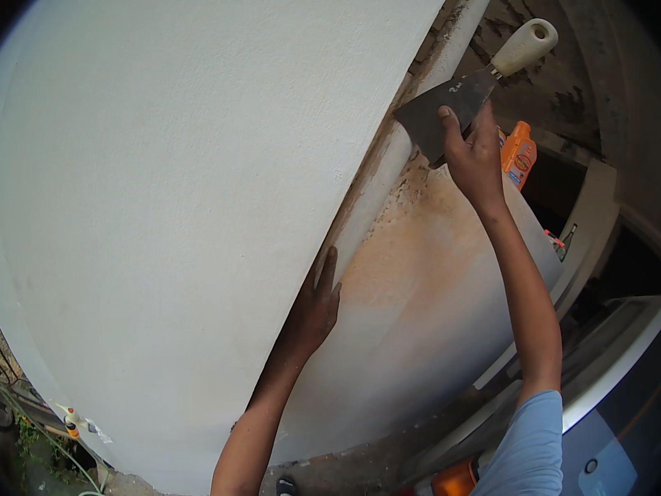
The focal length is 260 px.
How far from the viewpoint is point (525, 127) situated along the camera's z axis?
20.44 inches

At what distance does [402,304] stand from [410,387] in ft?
2.066

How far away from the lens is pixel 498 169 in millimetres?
203

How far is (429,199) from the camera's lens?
38.1cm

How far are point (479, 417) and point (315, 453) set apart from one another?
0.876m

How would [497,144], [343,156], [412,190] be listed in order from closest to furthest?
[343,156] → [497,144] → [412,190]

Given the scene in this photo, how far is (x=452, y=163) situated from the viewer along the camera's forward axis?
0.209 meters

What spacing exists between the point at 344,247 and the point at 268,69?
0.226 meters

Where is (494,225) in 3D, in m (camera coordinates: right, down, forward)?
(0.164, -0.024, 0.215)

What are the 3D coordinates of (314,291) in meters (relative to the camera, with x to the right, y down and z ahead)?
(-0.020, 0.054, 0.314)

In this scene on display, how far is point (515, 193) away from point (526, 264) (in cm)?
39.3

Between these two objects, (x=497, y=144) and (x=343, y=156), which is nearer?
(x=343, y=156)

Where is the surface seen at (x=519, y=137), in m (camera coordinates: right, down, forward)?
(0.546, -0.329, 0.535)

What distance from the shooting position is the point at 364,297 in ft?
1.452

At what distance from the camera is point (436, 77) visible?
230mm

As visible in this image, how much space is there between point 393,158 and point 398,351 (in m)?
0.543

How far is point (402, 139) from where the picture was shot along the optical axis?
10.31 inches

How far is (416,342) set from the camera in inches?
25.69

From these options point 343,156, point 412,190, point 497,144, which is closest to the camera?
point 343,156

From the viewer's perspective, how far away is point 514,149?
533 mm

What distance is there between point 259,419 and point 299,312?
155 millimetres
